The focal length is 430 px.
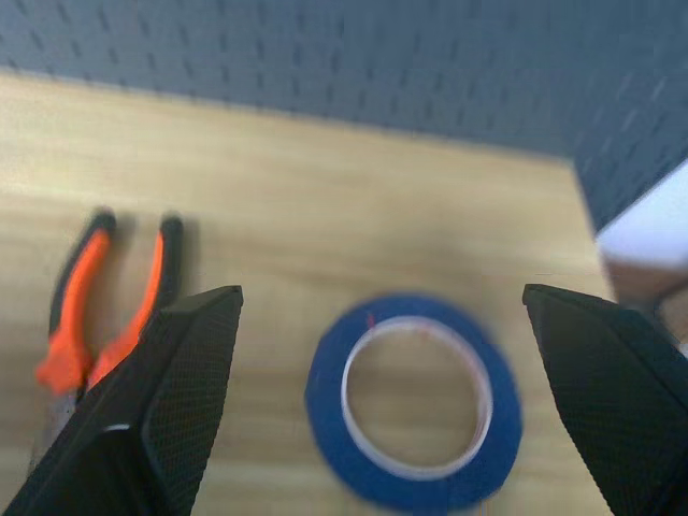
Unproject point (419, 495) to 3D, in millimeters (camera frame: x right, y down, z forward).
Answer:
(33, 98, 172)

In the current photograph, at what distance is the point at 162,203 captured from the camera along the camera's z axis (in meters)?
0.250

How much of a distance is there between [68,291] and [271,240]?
4.15 inches

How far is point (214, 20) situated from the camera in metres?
0.265

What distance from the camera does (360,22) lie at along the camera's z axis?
0.259m

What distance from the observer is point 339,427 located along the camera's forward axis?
184 millimetres

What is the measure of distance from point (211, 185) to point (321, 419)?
158 millimetres

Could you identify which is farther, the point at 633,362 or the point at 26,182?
the point at 26,182

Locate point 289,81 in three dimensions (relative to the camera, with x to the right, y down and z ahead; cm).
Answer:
(-3.5, -12.3, 29.7)

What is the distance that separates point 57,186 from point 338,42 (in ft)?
0.634

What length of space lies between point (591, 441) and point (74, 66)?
0.353m

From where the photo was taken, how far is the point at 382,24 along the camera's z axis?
260 mm

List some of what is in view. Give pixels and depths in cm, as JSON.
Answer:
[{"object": "pliers", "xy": [72, 328], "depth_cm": 19.2}]

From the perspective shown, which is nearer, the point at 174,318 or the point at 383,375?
the point at 174,318

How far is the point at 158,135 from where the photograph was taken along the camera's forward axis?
0.910 ft

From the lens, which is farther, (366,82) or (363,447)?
(366,82)

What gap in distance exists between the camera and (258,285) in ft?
0.749

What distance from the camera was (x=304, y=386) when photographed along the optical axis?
0.645ft
